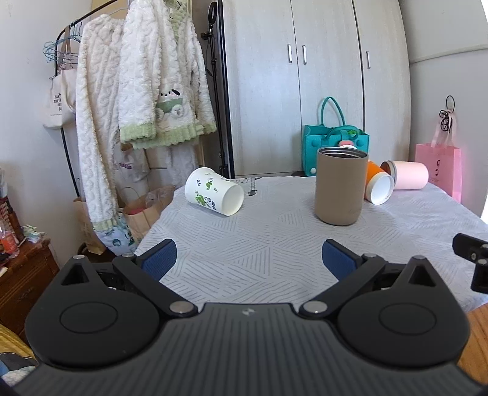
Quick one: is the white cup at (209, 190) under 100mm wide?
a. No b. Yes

b

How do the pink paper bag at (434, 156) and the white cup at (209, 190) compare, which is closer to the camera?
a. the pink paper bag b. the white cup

b

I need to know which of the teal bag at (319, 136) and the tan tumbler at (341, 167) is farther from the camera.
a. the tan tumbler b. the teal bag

b

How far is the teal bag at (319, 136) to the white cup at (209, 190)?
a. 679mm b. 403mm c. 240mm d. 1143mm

a

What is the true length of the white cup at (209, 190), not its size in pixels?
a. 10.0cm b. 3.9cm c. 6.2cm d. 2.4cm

a

